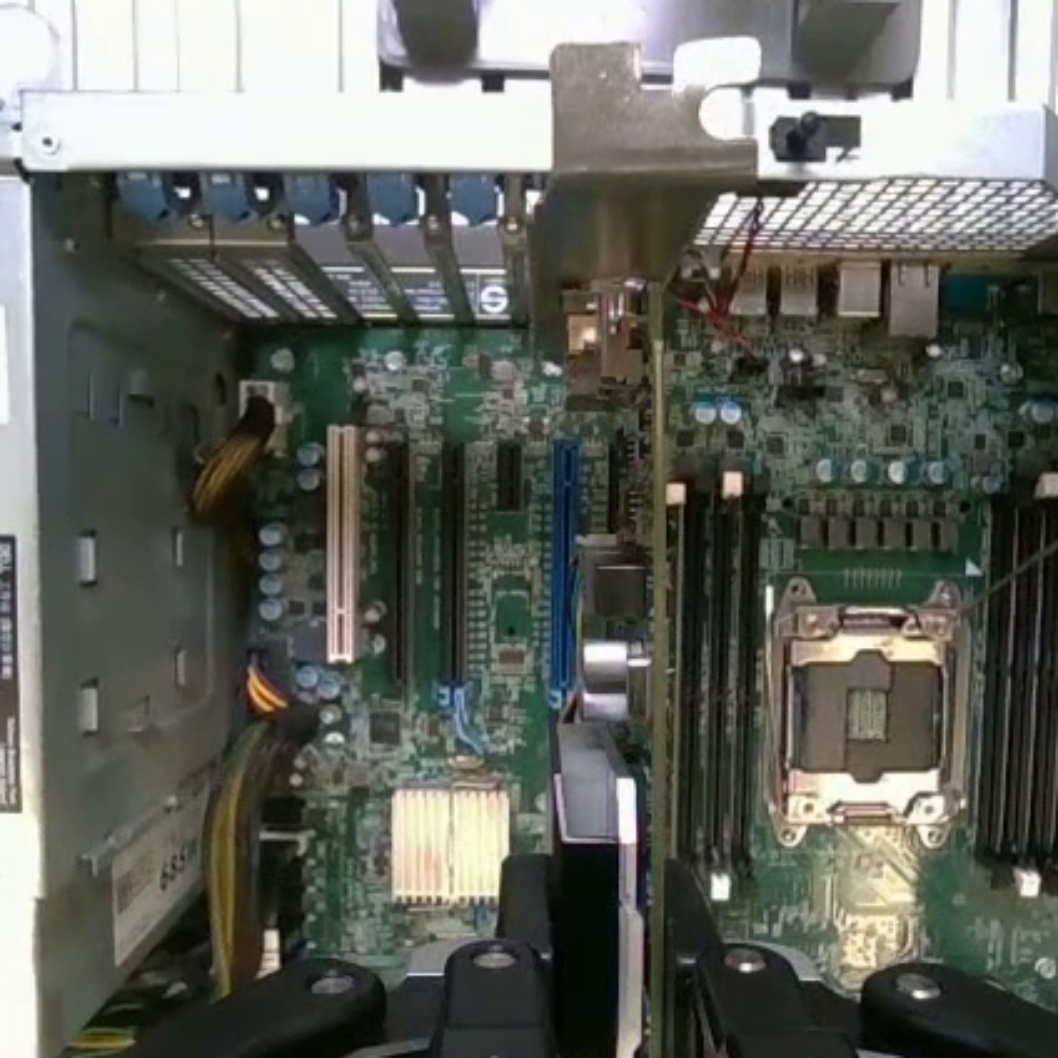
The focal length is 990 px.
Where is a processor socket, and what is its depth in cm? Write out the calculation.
Location: (867, 679)
Endpoints: (865, 821), (869, 606)
Apparent span = sqrt((869 - 865)^2 + (821 - 606)^2) = 215 px
Real span: about 8.1 cm
Depth = focal length * real span / apparent span = 990 * 8.1 / 215 = 37.3 cm
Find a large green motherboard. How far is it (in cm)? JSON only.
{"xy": [872, 442], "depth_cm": 36.3}
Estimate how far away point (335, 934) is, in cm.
38.0
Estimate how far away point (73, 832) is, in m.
0.247
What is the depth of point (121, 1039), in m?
0.314
